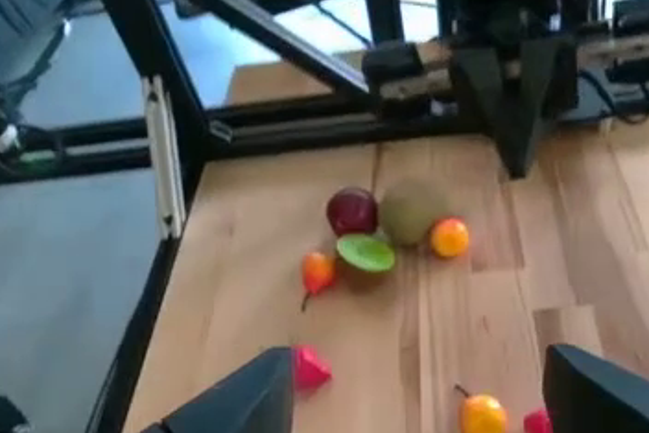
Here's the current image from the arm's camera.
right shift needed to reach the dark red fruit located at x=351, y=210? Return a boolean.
False

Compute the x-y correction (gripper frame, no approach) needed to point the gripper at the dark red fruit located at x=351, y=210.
30 millimetres left and 82 millimetres down.

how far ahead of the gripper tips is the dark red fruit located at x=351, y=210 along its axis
About 397 millimetres.

